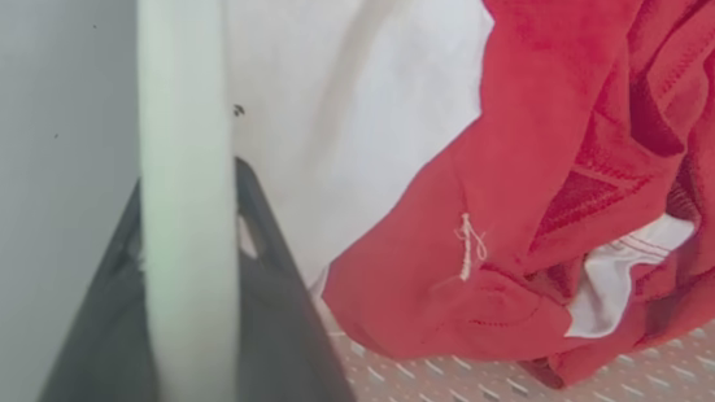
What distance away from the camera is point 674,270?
0.291 m

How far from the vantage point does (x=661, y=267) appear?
0.291 meters

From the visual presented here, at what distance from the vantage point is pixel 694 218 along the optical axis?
285 millimetres

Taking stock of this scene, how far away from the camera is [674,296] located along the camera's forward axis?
0.291 m

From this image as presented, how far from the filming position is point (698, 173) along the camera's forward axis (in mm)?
278
